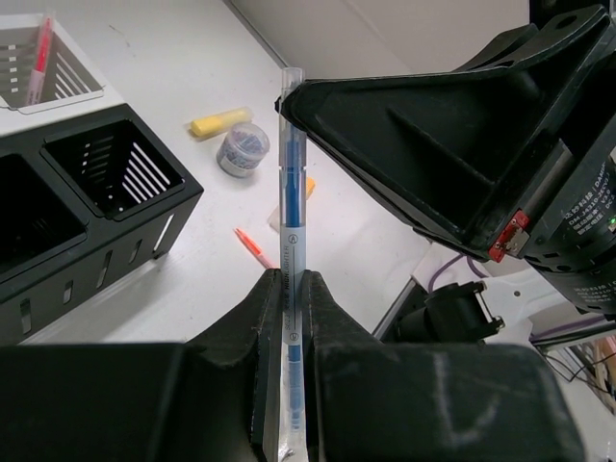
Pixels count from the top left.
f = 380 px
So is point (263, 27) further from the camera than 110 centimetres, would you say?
No.
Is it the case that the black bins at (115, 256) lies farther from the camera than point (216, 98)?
No.
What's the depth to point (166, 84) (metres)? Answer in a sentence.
Point (166, 84) is at a depth of 0.547 metres.
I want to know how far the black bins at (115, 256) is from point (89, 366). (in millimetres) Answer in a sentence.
Going straight from the black bins at (115, 256) to point (89, 366) covers 309 millimetres.
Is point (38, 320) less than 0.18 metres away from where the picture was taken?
No.
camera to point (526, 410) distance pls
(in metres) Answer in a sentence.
The camera sees point (526, 410) at a depth of 0.030 metres.
